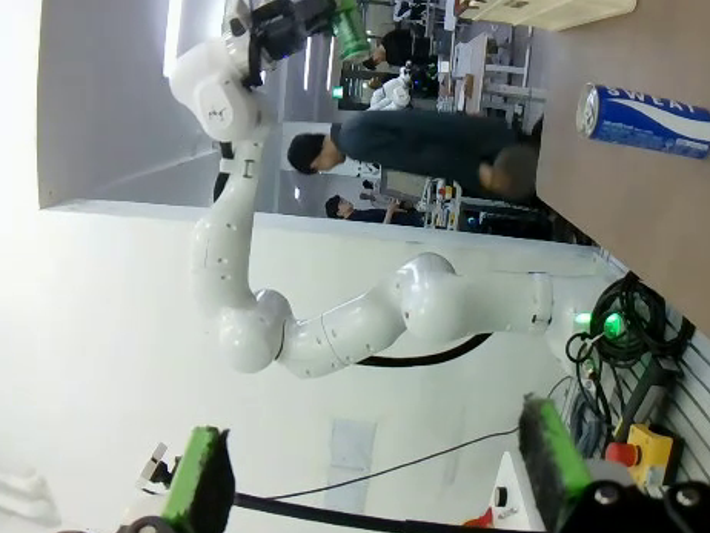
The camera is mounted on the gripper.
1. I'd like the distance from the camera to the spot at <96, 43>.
2.10 m
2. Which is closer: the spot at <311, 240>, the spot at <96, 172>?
The spot at <311, 240>
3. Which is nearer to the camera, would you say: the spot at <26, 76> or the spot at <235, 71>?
The spot at <235, 71>
